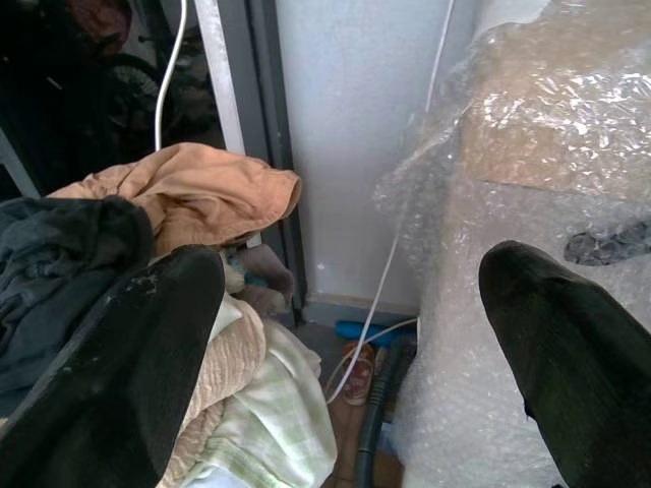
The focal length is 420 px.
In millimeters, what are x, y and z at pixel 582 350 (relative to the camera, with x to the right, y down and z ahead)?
(40, 17, 65)

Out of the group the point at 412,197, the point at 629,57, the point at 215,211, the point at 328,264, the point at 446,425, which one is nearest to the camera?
the point at 629,57

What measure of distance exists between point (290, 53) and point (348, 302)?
1.807 feet

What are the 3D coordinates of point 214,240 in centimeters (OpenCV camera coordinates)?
(-9.9, -0.3, 35.7)

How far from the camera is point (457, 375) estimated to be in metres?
0.285

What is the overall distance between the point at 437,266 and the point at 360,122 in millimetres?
559

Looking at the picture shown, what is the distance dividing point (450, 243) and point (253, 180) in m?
0.241

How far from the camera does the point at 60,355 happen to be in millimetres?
61

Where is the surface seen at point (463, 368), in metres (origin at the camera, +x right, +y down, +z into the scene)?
(0.090, 0.084, 0.279)

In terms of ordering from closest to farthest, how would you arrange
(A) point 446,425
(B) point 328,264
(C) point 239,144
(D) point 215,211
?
(A) point 446,425, (D) point 215,211, (C) point 239,144, (B) point 328,264

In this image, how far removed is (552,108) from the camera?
17.7 centimetres

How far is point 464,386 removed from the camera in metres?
0.289

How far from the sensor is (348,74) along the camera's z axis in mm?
710

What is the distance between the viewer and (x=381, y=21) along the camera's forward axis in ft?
2.112

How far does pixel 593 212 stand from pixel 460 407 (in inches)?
6.98

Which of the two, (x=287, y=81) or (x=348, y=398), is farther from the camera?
(x=348, y=398)

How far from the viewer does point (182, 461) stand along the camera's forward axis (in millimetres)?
237

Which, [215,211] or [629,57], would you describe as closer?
[629,57]

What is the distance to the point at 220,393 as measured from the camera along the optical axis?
264mm

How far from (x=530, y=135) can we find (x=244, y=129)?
0.653 meters

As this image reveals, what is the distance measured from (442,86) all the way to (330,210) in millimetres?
653

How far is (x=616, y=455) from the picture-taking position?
5.9 centimetres

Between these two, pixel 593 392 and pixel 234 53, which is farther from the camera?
pixel 234 53
